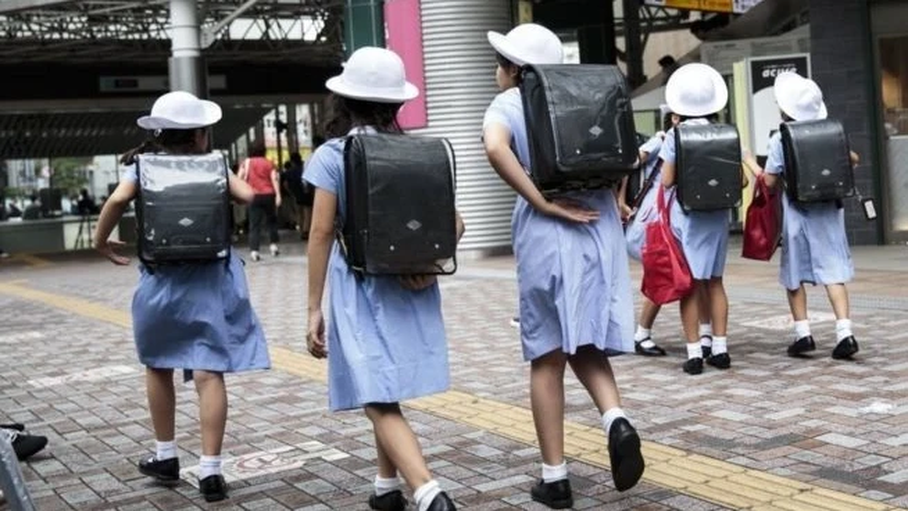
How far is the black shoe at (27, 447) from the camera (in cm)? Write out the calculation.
Edge pixels: (11, 442), (48, 442)
Real size across the line of sight: about 16.7 cm
Apparent size = 48 - 11 = 37 px
Focal length: about 1270 px
Distance = focal length * real size / apparent size = 1270 * 16.7 / 37 = 573.2 cm
